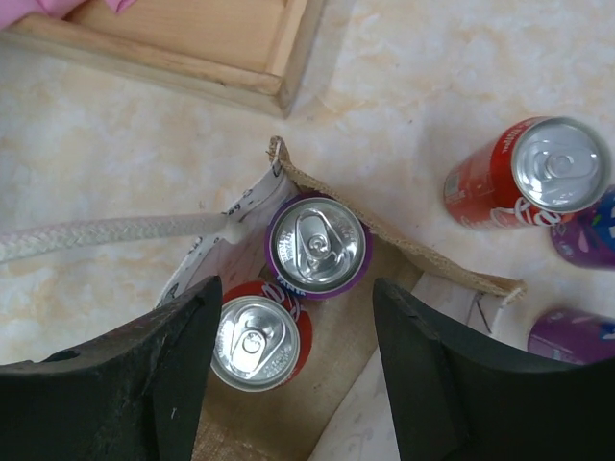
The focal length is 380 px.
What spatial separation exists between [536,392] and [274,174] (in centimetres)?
15.2

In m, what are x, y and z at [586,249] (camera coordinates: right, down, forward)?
(0.202, 0.011, 0.268)

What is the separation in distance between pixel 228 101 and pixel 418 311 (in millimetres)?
277

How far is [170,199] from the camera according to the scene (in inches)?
13.26

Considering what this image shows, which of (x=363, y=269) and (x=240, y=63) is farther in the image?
(x=240, y=63)

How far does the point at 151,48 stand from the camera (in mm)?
287

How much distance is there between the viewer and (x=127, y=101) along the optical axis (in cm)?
34.3

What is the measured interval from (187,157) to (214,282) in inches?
9.00

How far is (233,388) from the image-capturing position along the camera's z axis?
325 mm

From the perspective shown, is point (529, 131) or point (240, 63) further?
point (240, 63)

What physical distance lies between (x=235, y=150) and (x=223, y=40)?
99 millimetres

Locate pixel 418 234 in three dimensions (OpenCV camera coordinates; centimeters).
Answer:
(9.5, 0.1, 32.2)

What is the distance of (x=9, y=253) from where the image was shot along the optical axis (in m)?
0.120

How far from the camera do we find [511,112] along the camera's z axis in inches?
12.63

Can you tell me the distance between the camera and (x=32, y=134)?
1.140 feet

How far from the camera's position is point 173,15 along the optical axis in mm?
338
